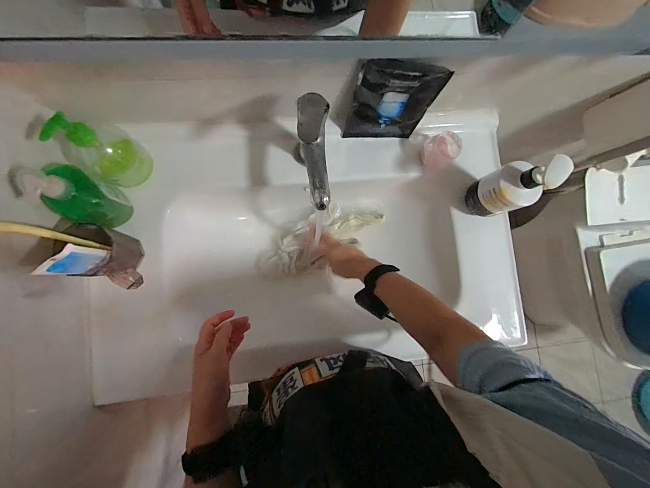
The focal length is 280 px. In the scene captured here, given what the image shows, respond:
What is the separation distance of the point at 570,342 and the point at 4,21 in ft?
6.764

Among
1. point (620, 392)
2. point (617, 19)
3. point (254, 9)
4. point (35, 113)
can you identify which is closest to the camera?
point (617, 19)

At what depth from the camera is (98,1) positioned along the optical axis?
1.800ft

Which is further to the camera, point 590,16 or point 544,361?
point 544,361

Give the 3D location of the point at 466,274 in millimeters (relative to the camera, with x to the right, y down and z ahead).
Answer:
(323, 70, 644)

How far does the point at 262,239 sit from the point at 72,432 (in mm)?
433

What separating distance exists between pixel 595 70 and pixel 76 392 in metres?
1.063

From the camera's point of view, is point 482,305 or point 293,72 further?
point 482,305

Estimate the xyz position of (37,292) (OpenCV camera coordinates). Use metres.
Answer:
(-0.390, 0.066, 0.384)

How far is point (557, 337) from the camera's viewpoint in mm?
1418

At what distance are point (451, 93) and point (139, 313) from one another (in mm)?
750

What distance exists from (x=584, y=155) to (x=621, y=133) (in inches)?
3.08

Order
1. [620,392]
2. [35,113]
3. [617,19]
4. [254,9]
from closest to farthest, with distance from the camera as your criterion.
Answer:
[617,19], [35,113], [254,9], [620,392]

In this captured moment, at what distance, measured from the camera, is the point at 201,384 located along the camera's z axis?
38.1cm

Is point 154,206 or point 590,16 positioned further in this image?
point 154,206

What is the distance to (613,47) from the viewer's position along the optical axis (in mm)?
283

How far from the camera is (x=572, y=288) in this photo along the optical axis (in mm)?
1081

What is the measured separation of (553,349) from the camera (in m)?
1.409

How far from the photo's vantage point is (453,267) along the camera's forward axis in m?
0.563

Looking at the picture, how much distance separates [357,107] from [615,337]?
1184 millimetres

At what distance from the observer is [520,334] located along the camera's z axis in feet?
1.809

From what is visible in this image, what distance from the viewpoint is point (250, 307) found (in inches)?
24.50

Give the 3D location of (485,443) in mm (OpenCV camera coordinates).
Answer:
(129, 161, 228)
